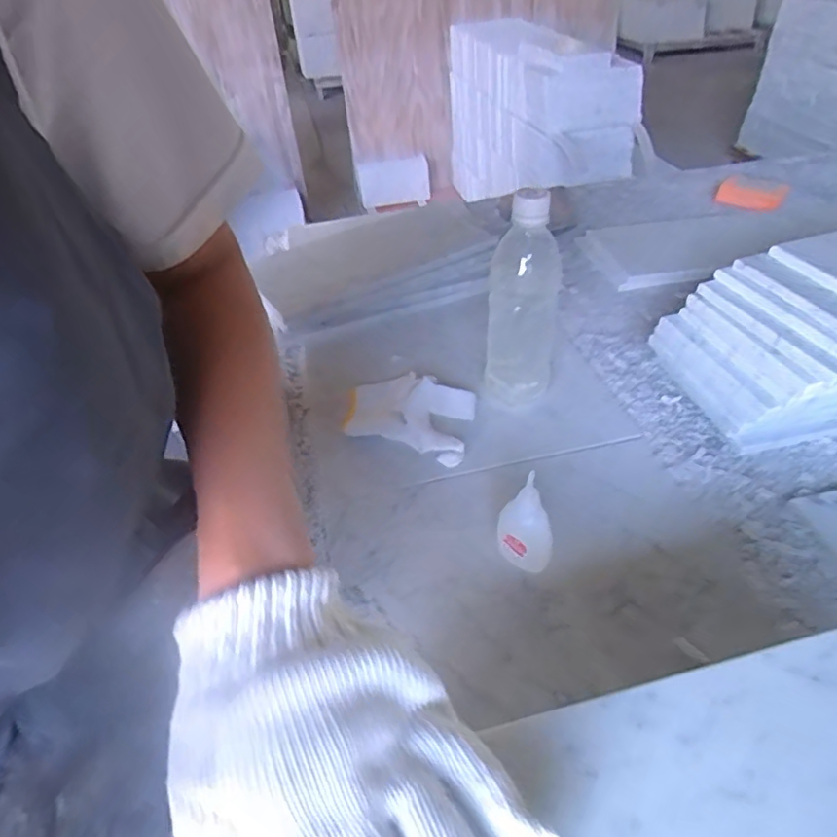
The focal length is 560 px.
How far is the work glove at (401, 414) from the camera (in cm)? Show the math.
Edge pixels: (348, 407), (464, 444)
Real span: about 12.0 cm
Span in pixels = sqrt((464 - 348)^2 + (444 - 407)^2) = 122 px
Depth = focal length * real span / span in pixels = 560 * 12.0 / 122 = 55.1 cm
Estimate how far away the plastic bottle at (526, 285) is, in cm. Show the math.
Edge pixels: (530, 188), (517, 409)
Real span: about 20.8 cm
Span in pixels = sqrt((530 - 517)^2 + (409 - 188)^2) = 221 px
Depth = focal length * real span / span in pixels = 560 * 20.8 / 221 = 52.7 cm
